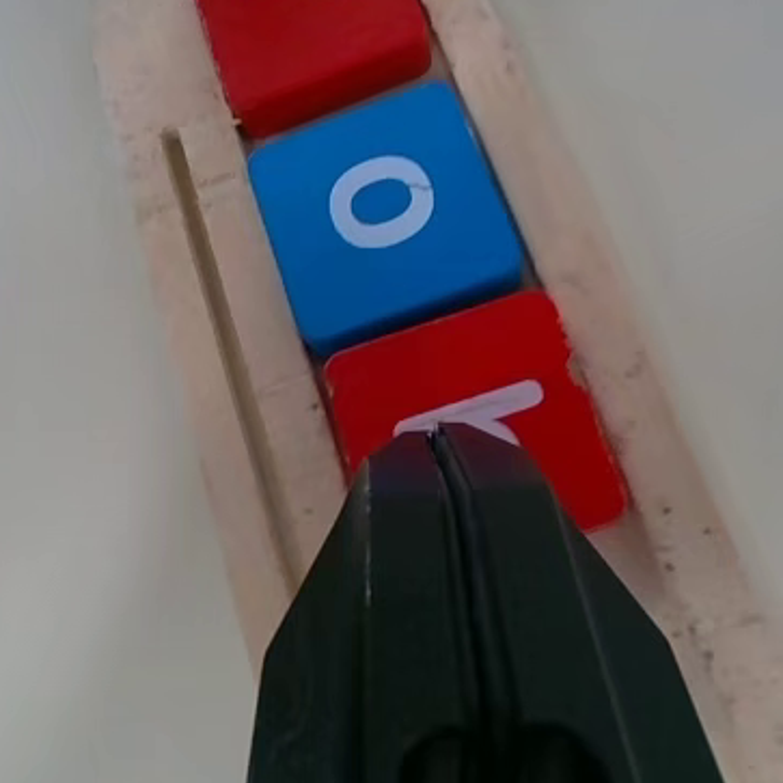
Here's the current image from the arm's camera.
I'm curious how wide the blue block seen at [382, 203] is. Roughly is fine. 0.03 m
